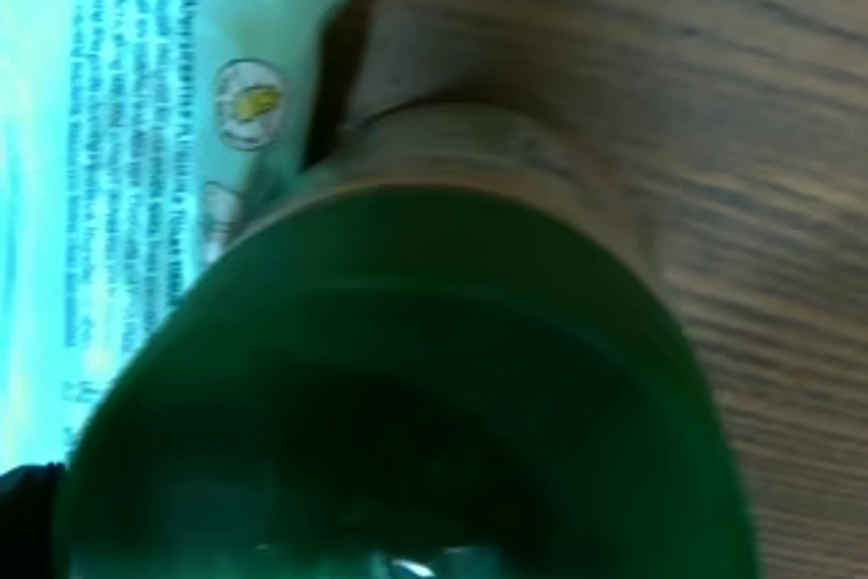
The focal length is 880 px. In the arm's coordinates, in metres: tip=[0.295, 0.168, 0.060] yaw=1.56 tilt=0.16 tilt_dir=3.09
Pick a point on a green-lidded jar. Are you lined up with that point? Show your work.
Green-lidded jar: at (404, 493)
Spot straight below the gripper: (498, 516)
Gap right in the image: about -0.008 m
Gap up in the image: about 0.014 m
Image right, in the arm's axes = (cos(yaw), sin(yaw)) = (cos(1.56), sin(1.56)) = (0.011, 1.000)
Image up, in the arm's axes = (-sin(yaw), cos(yaw)) = (-1.000, 0.011)
Move = gap right * image right + gap up * image up = -0.008 * (0.011, 1.000) + 0.014 * (-1.000, 0.011) = (-0.014, -0.008) m
Goal = tip + move = (0.295, 0.168) + (-0.014, -0.008) = (0.281, 0.160) m
Length of the move = sqrt((-0.014)^2 + (-0.008)^2) = 0.016 m
Lined up (within 0.02 m)? 0.016 < 0.02, so yes
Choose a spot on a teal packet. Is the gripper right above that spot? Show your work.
Teal packet: at (90, 6)
Spot straight below the gripper: (498, 516)
Gap right in the image: about -0.057 m
Gap up in the image: about 0.052 m
Image right, in the arm's axes = (cos(yaw), sin(yaw)) = (cos(1.56), sin(1.56)) = (0.011, 1.000)
Image up, in the arm's axes = (-sin(yaw), cos(yaw)) = (-1.000, 0.011)
Move = gap right * image right + gap up * image up = -0.057 * (0.011, 1.000) + 0.052 * (-1.000, 0.011) = (-0.053, -0.056) m
Goal = tip + move = (0.295, 0.168) + (-0.053, -0.056) = (0.242, 0.112) m
Length of the move = sqrt((-0.053)^2 + (-0.056)^2) = 0.077 m
Lined up (within 0.02 m)? 0.077 >= 0.02, so no
